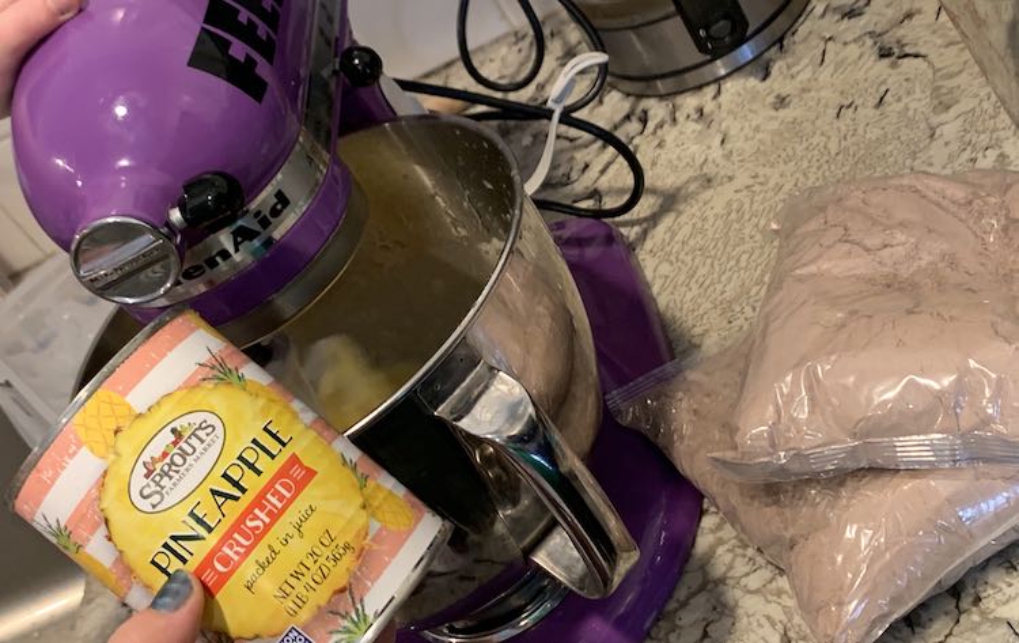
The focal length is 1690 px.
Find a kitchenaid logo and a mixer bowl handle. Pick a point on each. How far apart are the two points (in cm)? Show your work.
Kitchenaid logo: at (237, 239), depth ~ 84.7 cm
Mixer bowl handle: at (544, 468), depth ~ 82.1 cm
Difference across the image ~ 19.0 cm
Depth difference = 84.7 - 82.1 = 2.6 cm
Straight-line distance = sqrt(difference across the image**2 + depth difference**2) = sqrt(19.0**2 + 2.6**2) = 19.2 cm
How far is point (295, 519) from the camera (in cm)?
75.6
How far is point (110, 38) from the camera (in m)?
0.814
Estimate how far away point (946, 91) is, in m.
1.100
